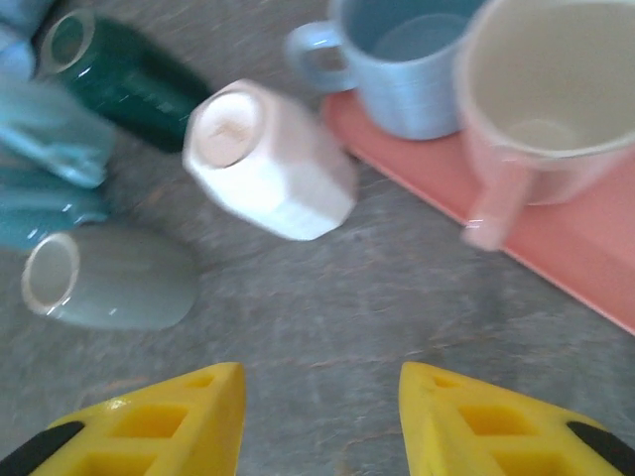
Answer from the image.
Left or right: where is the white mug near [268, 159] relative to the jaws?
Options: right | left
left

How far forward of the tool tip is the tray near [585, 257], along the tool axis?
Options: 0.225 m | 0.132 m
0.132 m

By how much should the gripper move forward to bring its tips level with the white mug near [268, 159]?
Options: 0.130 m | 0.612 m | 0.282 m
0.130 m

side-to-side offset of the tray near [585, 257] from fingertips
Options: 0.157 m right | 0.157 m left
0.157 m right

